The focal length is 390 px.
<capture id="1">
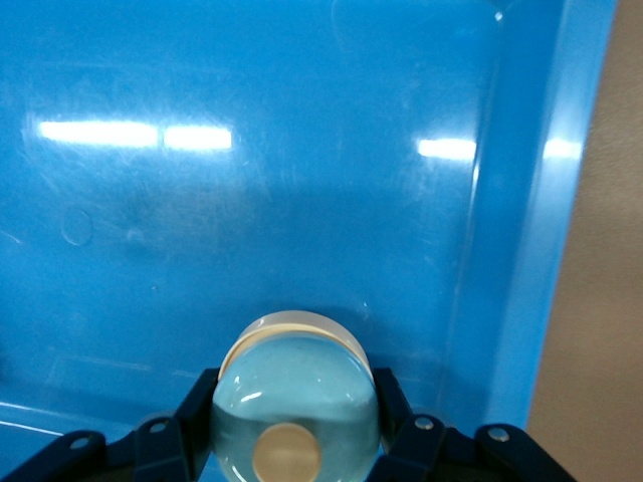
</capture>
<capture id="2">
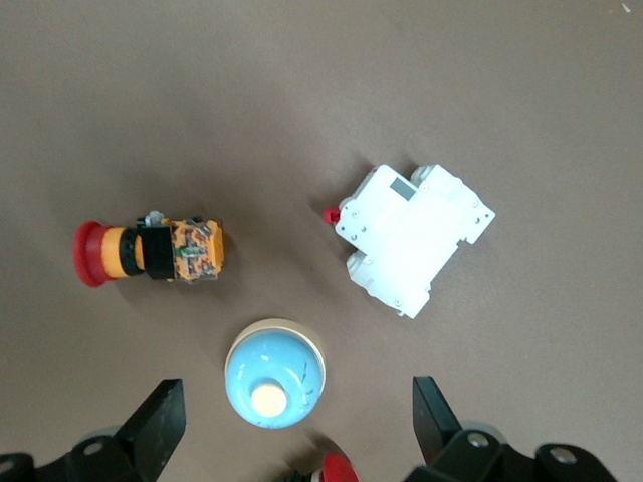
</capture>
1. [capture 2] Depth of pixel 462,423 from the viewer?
10.3 inches.
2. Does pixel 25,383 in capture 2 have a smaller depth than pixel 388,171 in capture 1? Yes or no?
No.
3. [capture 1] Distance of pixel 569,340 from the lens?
6.2 inches.
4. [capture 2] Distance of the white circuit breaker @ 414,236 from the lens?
8.2 inches.
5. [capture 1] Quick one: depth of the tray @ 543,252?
4.9 inches.
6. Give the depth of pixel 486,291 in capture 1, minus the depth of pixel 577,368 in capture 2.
-4.6 inches.
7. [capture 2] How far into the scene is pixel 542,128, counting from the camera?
9.2 inches.
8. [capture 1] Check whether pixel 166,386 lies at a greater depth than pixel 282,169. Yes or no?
Yes.
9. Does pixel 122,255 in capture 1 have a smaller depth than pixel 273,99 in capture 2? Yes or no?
Yes.
